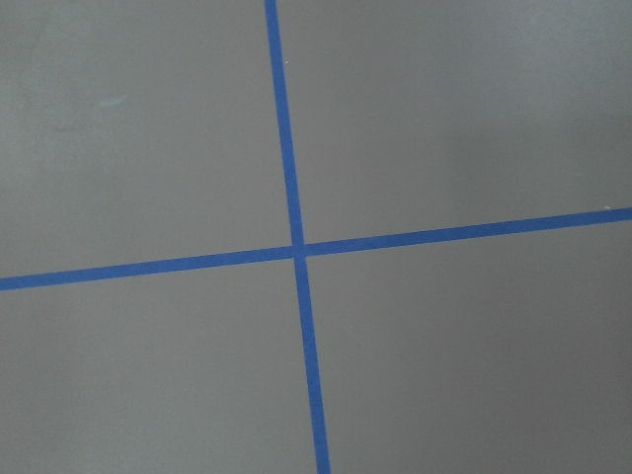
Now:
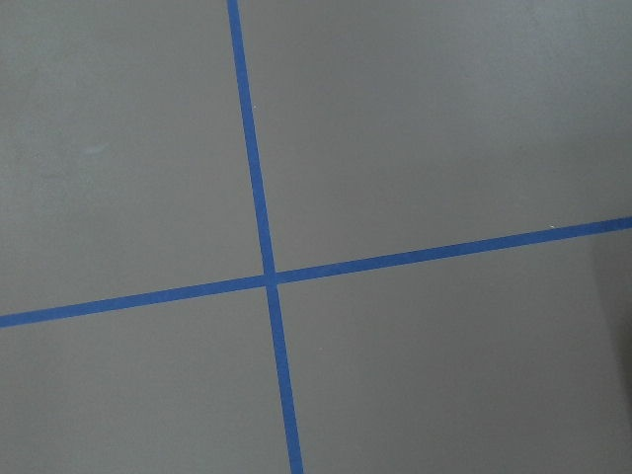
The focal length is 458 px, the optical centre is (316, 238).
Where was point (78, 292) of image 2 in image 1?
[91, 256]
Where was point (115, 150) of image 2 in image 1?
[133, 103]
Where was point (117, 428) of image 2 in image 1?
[131, 401]
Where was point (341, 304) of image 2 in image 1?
[374, 281]
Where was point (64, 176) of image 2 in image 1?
[77, 129]
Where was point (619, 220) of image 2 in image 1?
out of view
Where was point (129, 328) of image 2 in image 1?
[146, 297]
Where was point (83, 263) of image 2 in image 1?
[97, 225]
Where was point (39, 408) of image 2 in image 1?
[48, 377]
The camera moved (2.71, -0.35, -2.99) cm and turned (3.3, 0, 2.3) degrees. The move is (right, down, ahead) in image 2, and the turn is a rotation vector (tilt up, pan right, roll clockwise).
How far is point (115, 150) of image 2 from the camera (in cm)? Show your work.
In image 1: (133, 103)
Lens distortion: small
With the camera's turn undone = (133, 103) rotated by (-3.3, 0, -2.3) degrees = (131, 139)
Shift in x = 131 - 115 = 16 px
Pixels from centre = 131 - 316 = -185 px
Depth = (focal length × move right - pixels from centre × move ahead) / shift = (458 × 2.71 - (-185) × (-2.99)) / 16 = (1241.18 - 553.15) / 16 = 688.03 / 16 = 43.0 cm
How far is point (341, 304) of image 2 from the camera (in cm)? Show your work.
In image 1: (374, 281)
Lens distortion: small
With the camera's turn undone = (374, 281) rotated by (-3.3, 0, -2.3) degrees = (377, 305)
Shift in x = 377 - 341 = 36 px
Pixels from centre = 377 - 316 = 61 px
Depth = (focal length × move right - pixels from centre × move ahead) / shift = (458 × 2.71 - 61 × (-2.99)) / 36 = (1241.18 - (-182.39)) / 36 = 1423.57 / 36 = 39.5 cm
